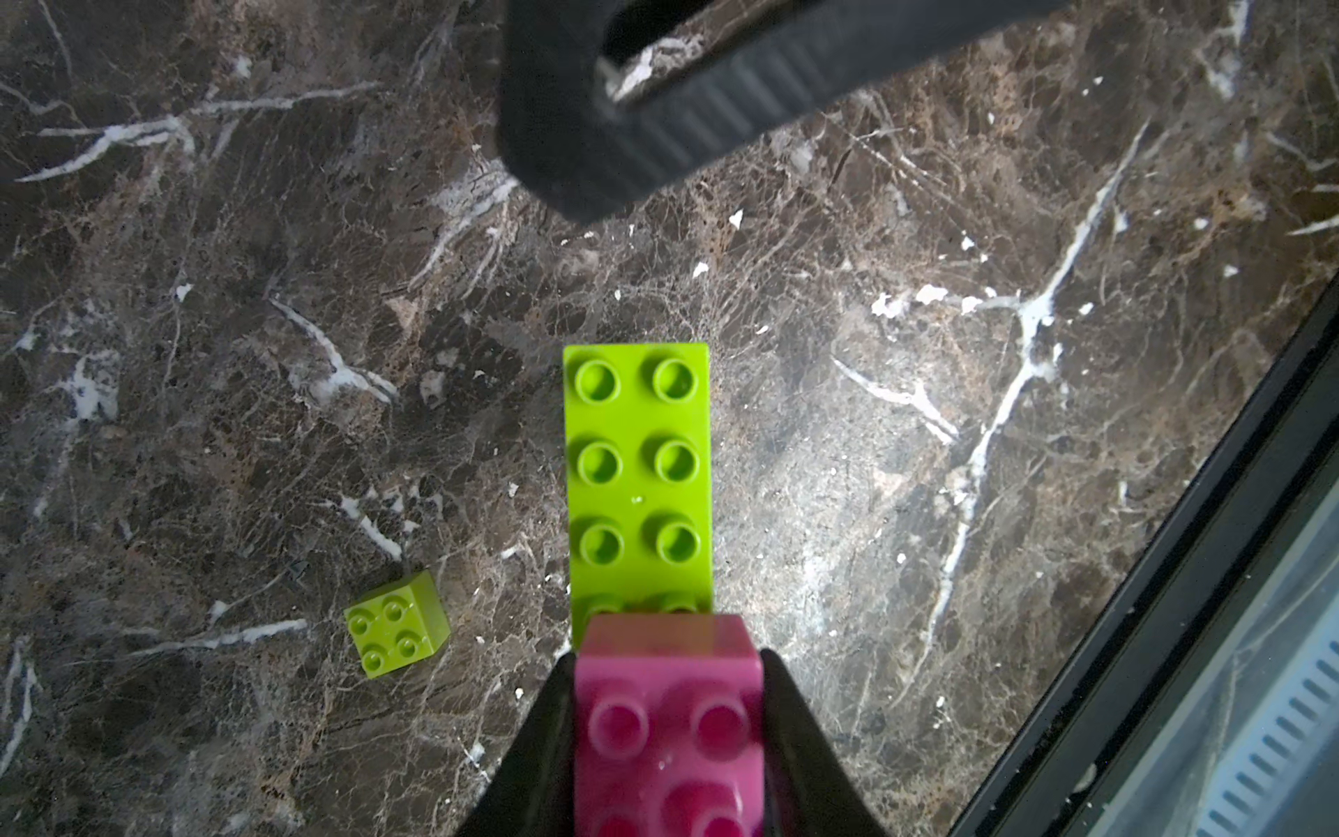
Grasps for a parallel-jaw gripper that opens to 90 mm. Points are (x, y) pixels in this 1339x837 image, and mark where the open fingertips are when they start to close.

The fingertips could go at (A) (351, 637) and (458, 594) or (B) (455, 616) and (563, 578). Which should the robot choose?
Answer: A

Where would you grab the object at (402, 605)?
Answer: [[393, 526], [408, 703]]

